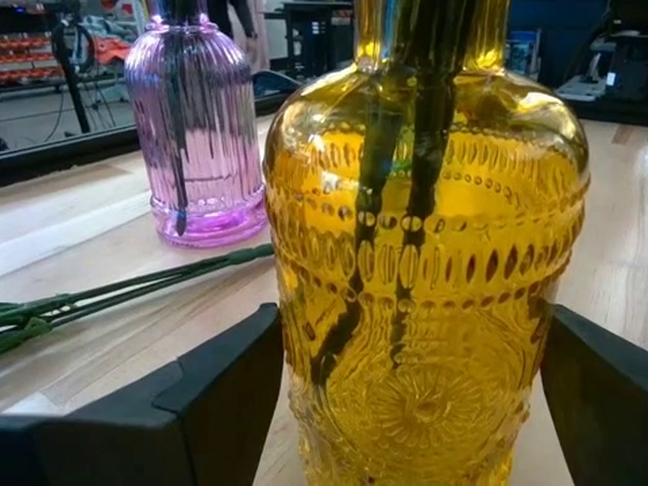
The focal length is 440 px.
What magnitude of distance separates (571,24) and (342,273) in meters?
0.883

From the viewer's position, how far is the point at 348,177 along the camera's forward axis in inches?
2.78

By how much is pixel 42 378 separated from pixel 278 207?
0.133 m

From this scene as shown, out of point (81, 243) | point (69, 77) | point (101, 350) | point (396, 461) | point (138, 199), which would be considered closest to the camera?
point (396, 461)

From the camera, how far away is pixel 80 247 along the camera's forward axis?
249 millimetres

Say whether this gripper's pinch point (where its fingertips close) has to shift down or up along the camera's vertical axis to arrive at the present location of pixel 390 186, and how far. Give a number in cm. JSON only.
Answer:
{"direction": "up", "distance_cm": 2.9}

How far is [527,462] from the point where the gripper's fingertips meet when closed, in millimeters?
59

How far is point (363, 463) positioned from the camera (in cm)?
9.4

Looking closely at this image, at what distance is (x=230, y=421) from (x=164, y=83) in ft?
0.598

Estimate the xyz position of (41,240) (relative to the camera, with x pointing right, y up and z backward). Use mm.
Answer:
(-157, 1, -258)

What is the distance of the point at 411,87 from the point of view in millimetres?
71

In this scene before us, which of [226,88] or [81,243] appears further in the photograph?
[81,243]

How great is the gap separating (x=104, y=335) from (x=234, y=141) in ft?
0.367

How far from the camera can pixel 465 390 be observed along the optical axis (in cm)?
8.2

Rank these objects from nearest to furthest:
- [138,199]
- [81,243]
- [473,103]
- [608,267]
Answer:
[473,103] → [608,267] → [81,243] → [138,199]

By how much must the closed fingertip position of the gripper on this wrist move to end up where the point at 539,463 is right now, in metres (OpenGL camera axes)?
(0.042, -0.044, -0.011)

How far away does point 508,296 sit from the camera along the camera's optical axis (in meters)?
0.074

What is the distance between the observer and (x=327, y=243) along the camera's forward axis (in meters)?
0.074

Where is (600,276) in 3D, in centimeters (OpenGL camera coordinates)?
(13.4, -1.6, -19.9)

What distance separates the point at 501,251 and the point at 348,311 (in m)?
0.028

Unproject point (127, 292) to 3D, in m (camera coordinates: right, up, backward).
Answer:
(-0.085, -0.022, -0.198)

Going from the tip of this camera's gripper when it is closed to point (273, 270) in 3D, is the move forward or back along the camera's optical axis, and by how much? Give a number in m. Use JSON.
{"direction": "forward", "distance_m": 0.110}

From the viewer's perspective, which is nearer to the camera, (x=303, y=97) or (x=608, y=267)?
(x=303, y=97)

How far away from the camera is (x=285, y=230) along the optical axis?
0.265 ft

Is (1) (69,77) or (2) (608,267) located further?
(1) (69,77)

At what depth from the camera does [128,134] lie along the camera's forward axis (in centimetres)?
40.3

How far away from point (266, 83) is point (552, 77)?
573 mm
